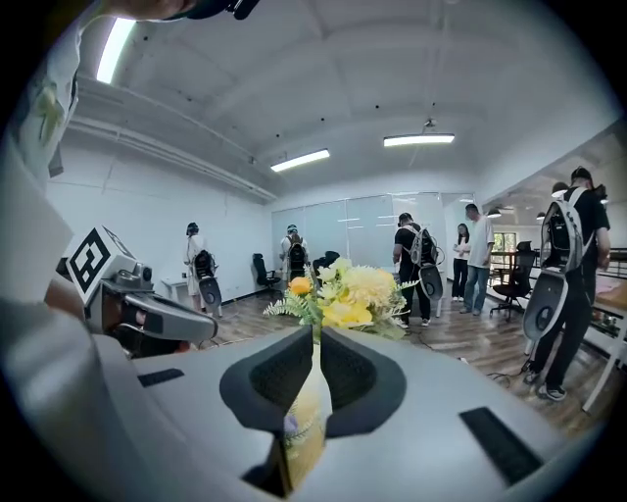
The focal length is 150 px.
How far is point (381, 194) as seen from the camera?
3.396 metres

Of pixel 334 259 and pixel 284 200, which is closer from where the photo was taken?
pixel 334 259

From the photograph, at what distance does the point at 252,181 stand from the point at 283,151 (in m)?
1.223

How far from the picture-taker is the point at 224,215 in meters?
3.250

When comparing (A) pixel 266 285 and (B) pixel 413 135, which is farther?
(A) pixel 266 285

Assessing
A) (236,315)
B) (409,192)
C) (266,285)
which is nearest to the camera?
(236,315)

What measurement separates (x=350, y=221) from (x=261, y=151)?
3036 mm

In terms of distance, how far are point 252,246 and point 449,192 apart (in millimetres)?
5422

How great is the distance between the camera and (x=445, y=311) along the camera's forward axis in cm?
211.2

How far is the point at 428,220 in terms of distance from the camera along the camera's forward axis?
9.813ft

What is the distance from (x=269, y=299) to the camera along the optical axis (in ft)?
12.222

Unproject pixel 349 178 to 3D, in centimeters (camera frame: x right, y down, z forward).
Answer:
(88.2, -197.2, 369.8)

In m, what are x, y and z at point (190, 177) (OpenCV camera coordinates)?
(-2.642, -1.565, 2.370)

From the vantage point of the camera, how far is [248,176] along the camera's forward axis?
3.665m

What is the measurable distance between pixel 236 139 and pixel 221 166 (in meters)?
0.772

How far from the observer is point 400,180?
3.231 m

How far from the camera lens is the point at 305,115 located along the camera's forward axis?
8.080ft
